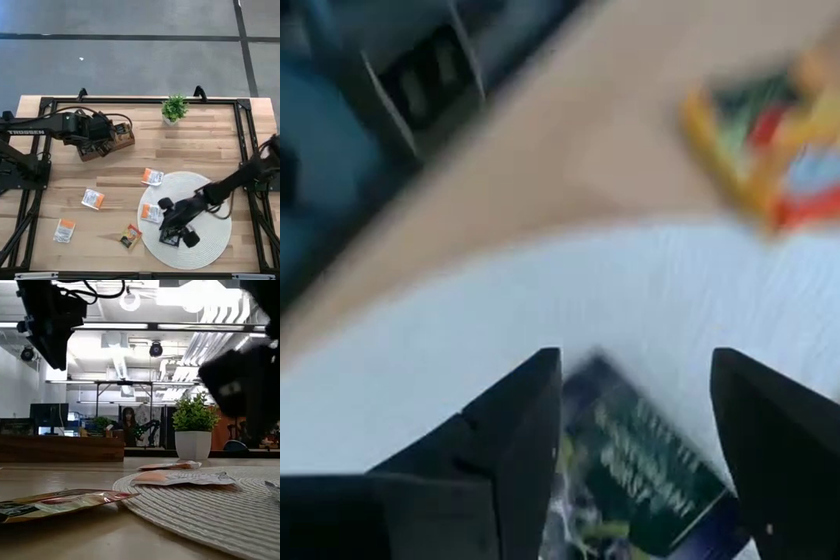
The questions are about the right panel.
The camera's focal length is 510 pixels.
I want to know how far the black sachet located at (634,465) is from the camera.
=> 142 millimetres
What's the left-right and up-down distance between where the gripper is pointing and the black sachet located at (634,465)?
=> 0 millimetres left and 43 millimetres down
